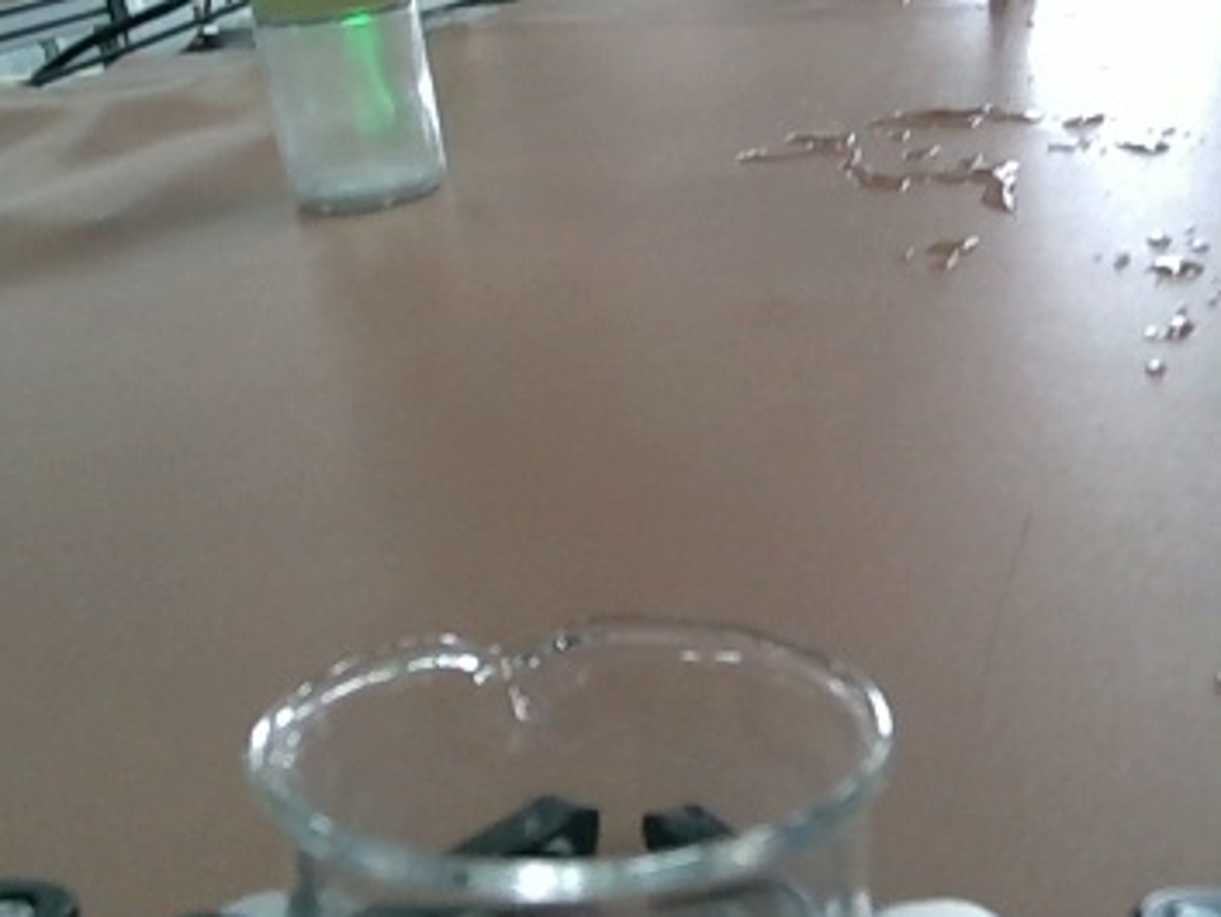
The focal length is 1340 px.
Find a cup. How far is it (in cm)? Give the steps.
Position in the image: (582, 911)
Edge pixels: (295, 894), (866, 894)
Apparent size = 866 - 295 = 571 px
Physical size ~ 4.9 cm
Distance from the camera = focal length * physical size / apparent size = 1340 * 4.9 / 571 = 11.5 cm
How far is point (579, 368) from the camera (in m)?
0.401
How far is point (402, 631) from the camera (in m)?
0.278
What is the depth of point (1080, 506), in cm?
29.8
